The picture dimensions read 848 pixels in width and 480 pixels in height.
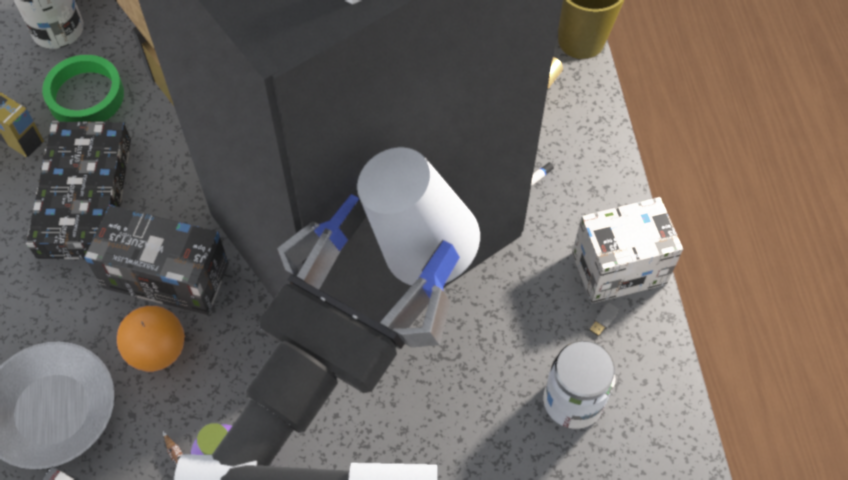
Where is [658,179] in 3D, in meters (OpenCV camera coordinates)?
(0.518, -0.134, 2.422)

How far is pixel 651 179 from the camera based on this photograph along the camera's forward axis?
7.948ft

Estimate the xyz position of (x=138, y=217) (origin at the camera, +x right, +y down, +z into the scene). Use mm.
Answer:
(-315, -25, 1211)

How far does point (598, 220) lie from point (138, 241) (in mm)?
503

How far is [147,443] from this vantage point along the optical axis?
116.8cm

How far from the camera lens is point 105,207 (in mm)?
1262

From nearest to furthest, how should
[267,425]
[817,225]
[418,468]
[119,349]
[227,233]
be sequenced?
[418,468] → [267,425] → [119,349] → [227,233] → [817,225]

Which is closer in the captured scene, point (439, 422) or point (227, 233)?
point (439, 422)

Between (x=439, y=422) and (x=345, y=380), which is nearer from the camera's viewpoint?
(x=345, y=380)

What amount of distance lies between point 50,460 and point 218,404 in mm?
180

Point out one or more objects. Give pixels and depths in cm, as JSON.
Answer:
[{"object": "plate", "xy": [52, 404], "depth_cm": 118.5}, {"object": "jar", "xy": [579, 384], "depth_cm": 109.8}]

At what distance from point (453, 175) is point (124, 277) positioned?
0.405 metres

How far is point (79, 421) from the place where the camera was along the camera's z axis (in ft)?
3.857

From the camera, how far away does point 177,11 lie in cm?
86.0

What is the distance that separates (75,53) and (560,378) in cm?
76.7

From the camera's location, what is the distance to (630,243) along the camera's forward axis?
118.6 centimetres

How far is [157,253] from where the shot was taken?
1.190 m

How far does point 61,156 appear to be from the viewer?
4.249 feet
